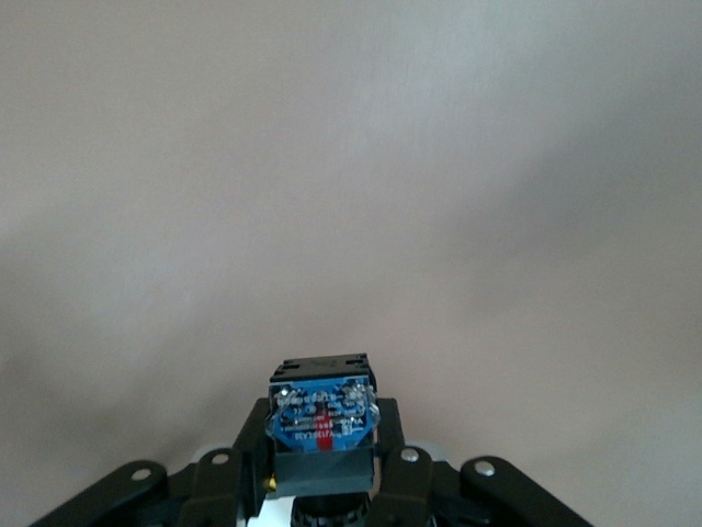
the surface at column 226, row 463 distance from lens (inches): 4.5
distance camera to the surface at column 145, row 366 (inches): 13.7
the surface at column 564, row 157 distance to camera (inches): 13.1
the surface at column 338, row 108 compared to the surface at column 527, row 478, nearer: surface at column 527, row 478
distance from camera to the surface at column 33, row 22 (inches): 12.1
